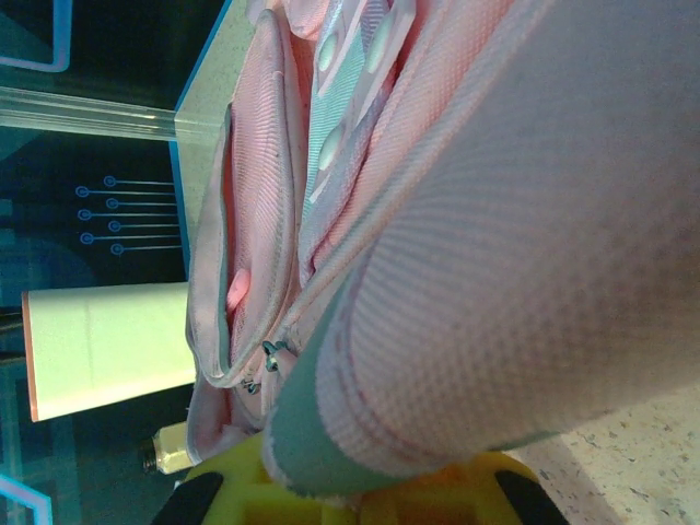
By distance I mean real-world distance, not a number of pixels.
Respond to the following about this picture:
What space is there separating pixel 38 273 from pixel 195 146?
28.4cm

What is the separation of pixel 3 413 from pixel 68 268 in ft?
0.666

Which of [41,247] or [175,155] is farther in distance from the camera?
[175,155]

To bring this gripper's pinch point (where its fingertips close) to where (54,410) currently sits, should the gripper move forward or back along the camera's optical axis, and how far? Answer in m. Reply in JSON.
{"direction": "forward", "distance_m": 0.324}

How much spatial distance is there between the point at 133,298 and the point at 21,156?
1.100 ft

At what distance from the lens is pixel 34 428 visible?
0.560 meters

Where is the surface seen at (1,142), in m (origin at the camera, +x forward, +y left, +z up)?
(0.600, 0.496, 0.176)

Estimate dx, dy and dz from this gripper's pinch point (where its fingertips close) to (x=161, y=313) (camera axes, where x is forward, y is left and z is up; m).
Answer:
(0.388, 0.216, -0.018)

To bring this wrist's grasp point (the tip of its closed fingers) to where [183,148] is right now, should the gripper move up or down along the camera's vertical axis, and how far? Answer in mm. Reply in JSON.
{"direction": "up", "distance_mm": 216}

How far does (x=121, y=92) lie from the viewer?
652 mm

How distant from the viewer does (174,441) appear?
50.2cm

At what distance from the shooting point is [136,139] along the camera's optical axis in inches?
27.70

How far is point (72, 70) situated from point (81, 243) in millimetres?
242

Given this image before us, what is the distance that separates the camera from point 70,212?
63.1 centimetres

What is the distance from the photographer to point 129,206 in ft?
2.224

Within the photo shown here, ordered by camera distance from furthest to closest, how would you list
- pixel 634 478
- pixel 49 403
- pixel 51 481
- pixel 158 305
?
pixel 51 481 → pixel 158 305 → pixel 49 403 → pixel 634 478

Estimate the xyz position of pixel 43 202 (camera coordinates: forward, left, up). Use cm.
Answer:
(61.4, 44.7, 9.3)

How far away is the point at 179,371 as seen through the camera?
490 mm

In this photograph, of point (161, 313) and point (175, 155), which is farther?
point (175, 155)

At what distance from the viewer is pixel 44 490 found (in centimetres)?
55.3

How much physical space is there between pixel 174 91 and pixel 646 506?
2.440 ft

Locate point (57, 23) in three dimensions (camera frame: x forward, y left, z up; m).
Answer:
(0.507, 0.352, 0.291)

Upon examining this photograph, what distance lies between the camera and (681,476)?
154 mm

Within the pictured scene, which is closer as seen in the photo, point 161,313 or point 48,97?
point 161,313

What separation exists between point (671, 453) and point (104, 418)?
0.666 m

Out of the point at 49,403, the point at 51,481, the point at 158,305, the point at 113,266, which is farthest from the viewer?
the point at 113,266

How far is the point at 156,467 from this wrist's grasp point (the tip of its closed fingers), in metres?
0.500
